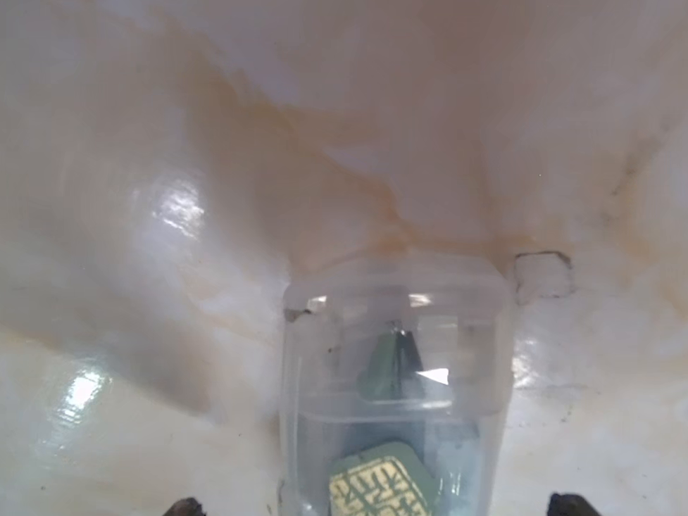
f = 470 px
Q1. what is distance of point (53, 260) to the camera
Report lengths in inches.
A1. 3.6 inches

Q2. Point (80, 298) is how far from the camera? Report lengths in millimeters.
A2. 95 millimeters

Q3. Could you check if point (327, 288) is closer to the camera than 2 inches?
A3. no

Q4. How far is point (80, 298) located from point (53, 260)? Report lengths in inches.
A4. 0.3 inches

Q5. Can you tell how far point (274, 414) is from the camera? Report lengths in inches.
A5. 4.3 inches

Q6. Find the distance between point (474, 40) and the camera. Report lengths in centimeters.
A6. 7.2 centimeters

